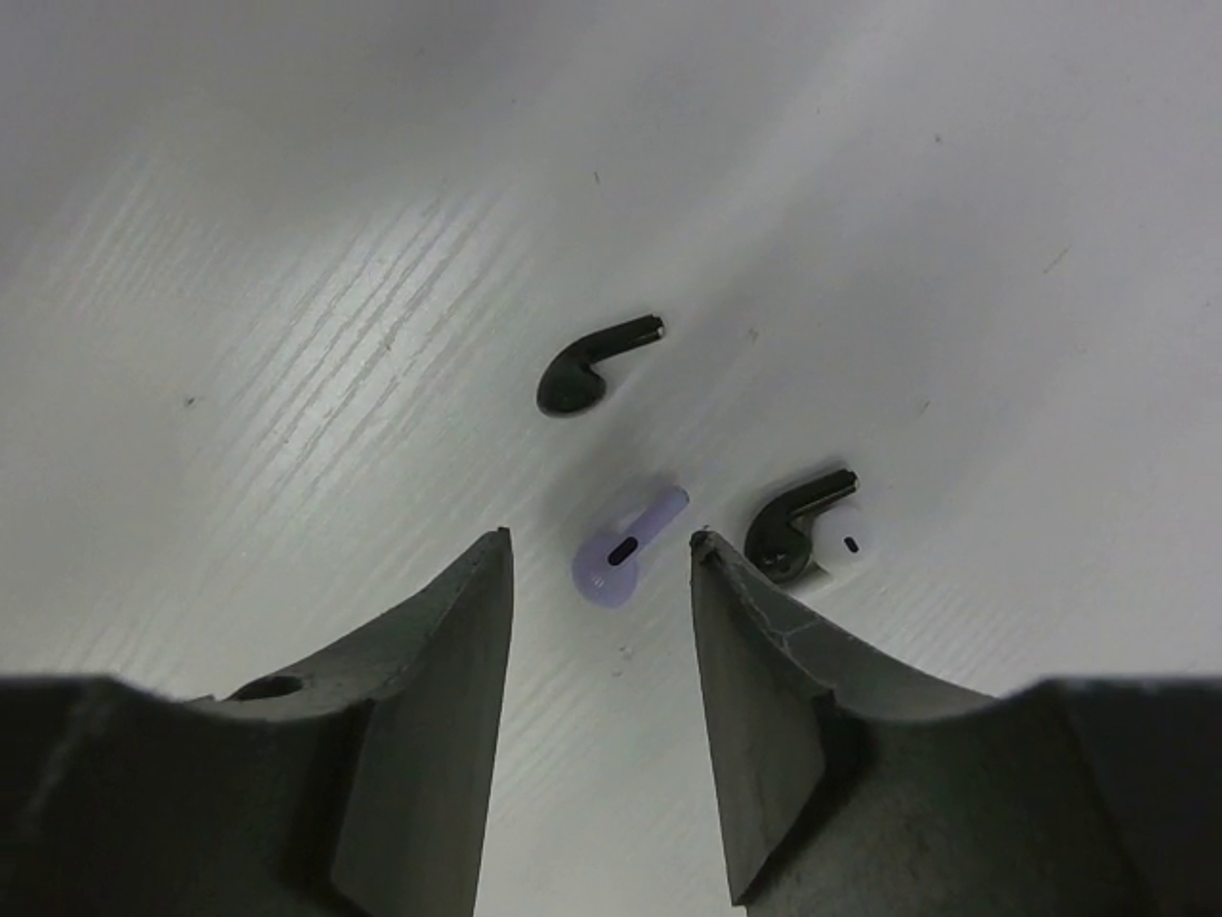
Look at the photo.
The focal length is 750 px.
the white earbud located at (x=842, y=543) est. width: 0.016 metres
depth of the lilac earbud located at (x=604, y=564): 0.166 metres
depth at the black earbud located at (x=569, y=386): 0.159 metres
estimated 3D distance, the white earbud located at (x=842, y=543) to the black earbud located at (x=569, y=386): 0.070 metres
